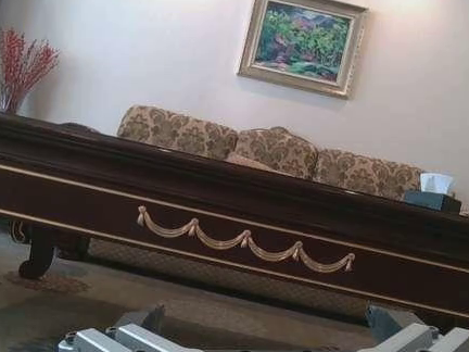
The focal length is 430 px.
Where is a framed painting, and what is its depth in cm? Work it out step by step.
Position in the image: (299, 38)
Opposite edges: (247, 29), (358, 54)
Size in the image = sqrt((358 - 247)**2 + (54 - 29)**2) = 114 px
Real size ~ 81.7 cm
Depth = focal length * real size / size in the image = 430 * 81.7 / 114 = 308.2 cm
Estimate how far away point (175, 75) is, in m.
3.068
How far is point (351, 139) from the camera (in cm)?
304.7
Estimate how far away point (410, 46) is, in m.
3.040
